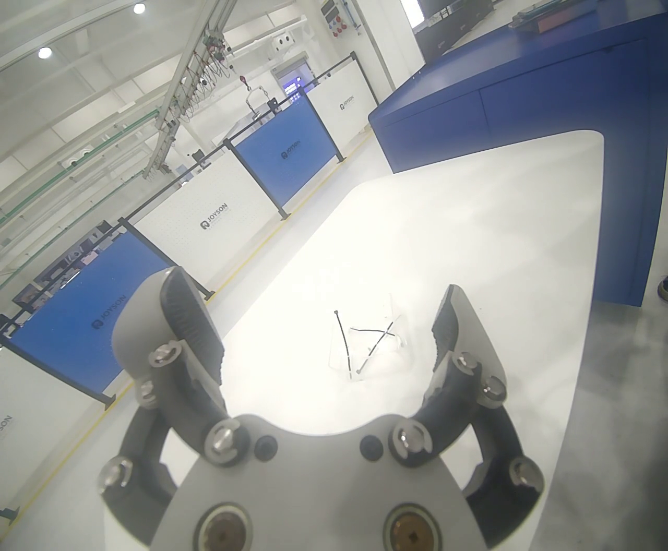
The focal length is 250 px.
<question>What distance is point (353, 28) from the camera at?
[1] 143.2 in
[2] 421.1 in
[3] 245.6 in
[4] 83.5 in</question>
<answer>1</answer>
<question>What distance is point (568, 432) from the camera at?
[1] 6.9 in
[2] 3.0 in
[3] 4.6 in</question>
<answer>1</answer>
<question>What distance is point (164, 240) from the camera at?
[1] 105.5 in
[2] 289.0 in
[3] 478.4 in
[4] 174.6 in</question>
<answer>1</answer>
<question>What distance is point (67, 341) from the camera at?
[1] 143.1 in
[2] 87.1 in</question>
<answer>2</answer>
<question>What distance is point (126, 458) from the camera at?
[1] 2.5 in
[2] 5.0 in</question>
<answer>1</answer>
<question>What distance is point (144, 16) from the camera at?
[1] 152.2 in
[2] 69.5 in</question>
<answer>1</answer>
